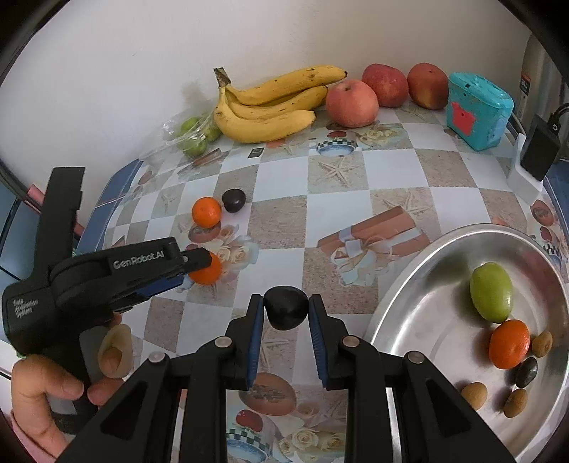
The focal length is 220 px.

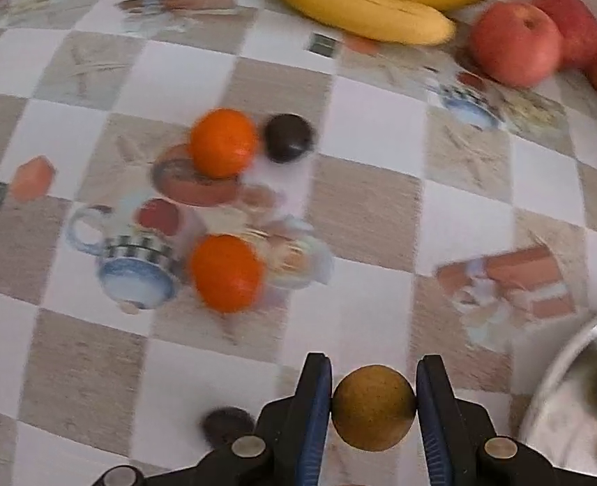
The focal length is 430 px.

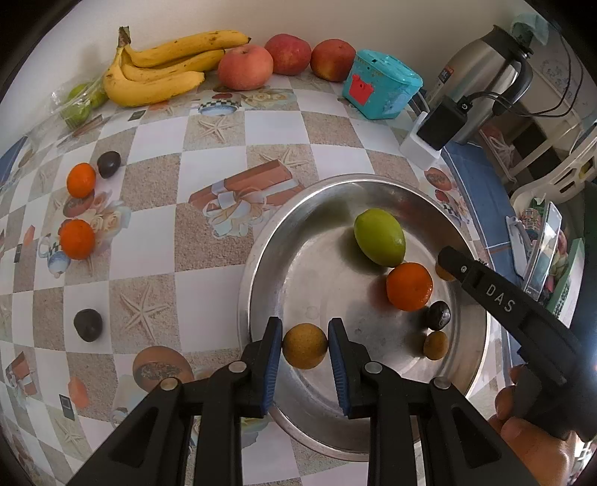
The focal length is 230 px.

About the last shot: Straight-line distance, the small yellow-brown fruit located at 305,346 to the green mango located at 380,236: 10 cm.
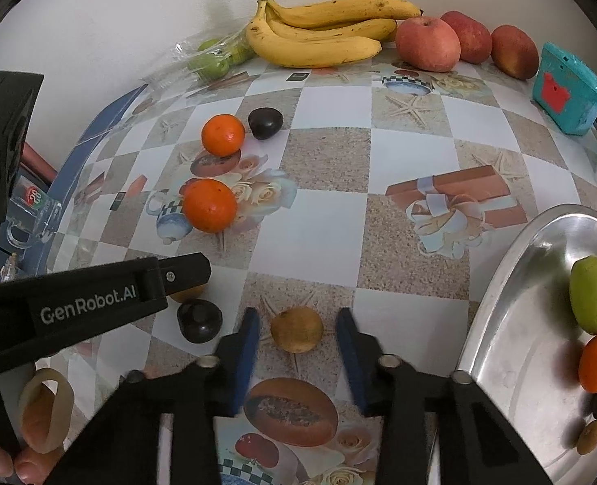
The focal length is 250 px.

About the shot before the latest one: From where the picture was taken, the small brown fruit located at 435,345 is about 17 cm away.
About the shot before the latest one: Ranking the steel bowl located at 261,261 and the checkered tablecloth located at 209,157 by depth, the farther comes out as the checkered tablecloth.
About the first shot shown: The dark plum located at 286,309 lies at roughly 11 cm from the camera.
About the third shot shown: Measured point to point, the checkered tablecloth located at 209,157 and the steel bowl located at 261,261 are 13 cm apart.
